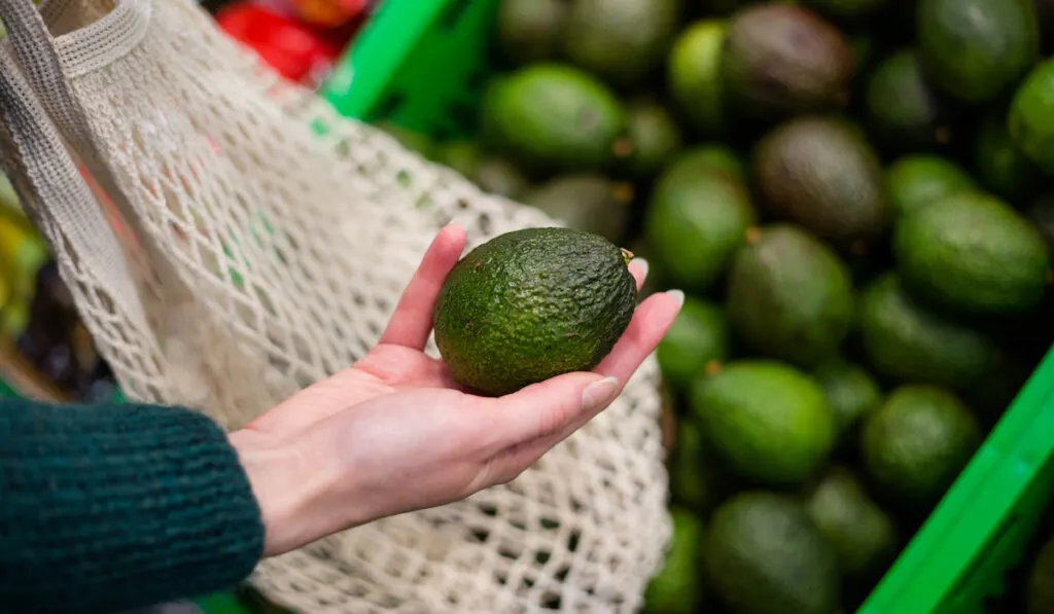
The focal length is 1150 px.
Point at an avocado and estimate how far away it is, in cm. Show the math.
Pixel: (531, 308)
Edges: (438, 346), (628, 269)
Size in the image = √((628 - 438)² + (346 - 269)²) = 205 px
Real size ≈ 8.8 cm
Distance from the camera = focal length × real size / size in the image = 1150 × 8.8 / 205 = 49.4 cm
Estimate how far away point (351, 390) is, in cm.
52.5
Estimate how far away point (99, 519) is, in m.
0.40
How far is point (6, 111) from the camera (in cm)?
46.7
